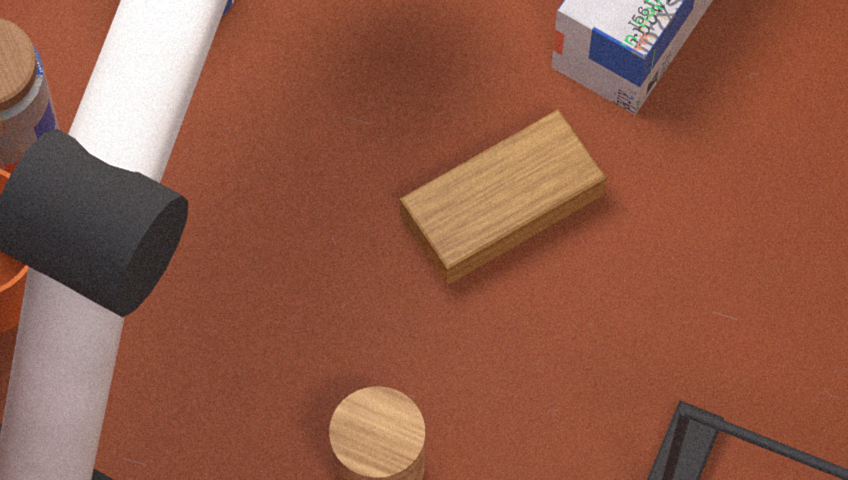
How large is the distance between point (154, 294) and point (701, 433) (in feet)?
1.18

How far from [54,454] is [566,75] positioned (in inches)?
18.99

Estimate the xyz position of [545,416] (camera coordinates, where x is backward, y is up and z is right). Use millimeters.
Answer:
(-1789, -111, 76)

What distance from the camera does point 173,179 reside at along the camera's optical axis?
6.074 ft

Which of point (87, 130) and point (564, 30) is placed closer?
point (87, 130)

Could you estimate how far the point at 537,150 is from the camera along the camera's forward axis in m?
1.83

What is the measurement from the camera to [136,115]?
58.75 inches

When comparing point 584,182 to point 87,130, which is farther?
point 584,182

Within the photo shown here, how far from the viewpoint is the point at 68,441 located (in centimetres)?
157.4

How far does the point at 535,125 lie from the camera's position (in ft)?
6.02

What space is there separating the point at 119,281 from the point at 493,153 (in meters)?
0.43

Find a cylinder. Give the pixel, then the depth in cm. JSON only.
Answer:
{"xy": [377, 437], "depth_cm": 171.6}

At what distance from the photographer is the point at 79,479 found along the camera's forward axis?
160.8 centimetres

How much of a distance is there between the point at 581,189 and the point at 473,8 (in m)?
0.16

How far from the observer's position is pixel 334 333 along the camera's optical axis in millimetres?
1810

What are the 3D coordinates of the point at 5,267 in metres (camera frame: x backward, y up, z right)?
(-1.822, -0.018, -0.268)

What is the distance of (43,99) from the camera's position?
1753 mm
